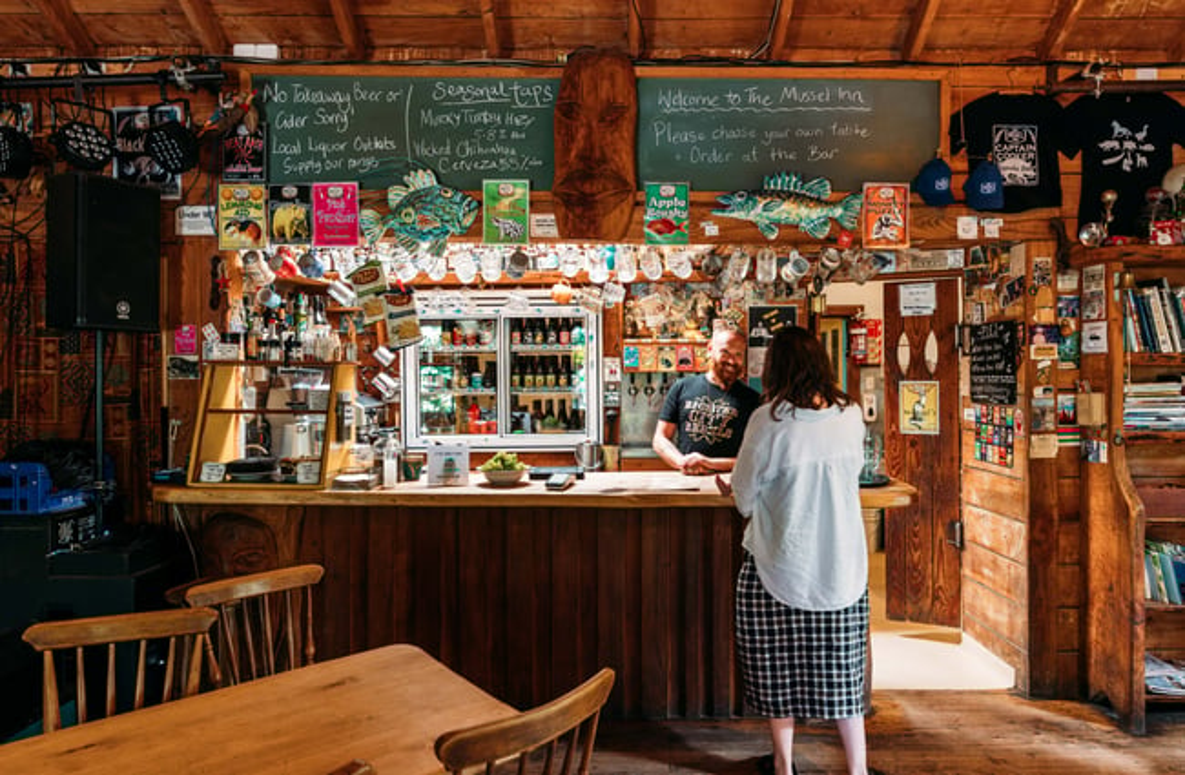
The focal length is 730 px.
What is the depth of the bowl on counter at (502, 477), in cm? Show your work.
Endpoints: (483, 476), (527, 476)
True size ≈ 20.3 cm
Size in pixels = 527 - 483 = 44 px
Depth = focal length * true size / size in pixels = 730 * 20.3 / 44 = 336.8 cm
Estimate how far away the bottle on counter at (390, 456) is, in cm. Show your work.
Endpoints: (388, 430), (388, 488)
True size ≈ 26.4 cm
Size in pixels = 488 - 430 = 58 px
Depth = focal length * true size / size in pixels = 730 * 26.4 / 58 = 332.3 cm
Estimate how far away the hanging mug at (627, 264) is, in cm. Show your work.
Endpoints: (625, 245), (626, 283)
True size ≈ 23.8 cm
Size in pixels = sqrt((626 - 625)^2 + (283 - 245)^2) = 38 px
Depth = focal length * true size / size in pixels = 730 * 23.8 / 38 = 457.2 cm
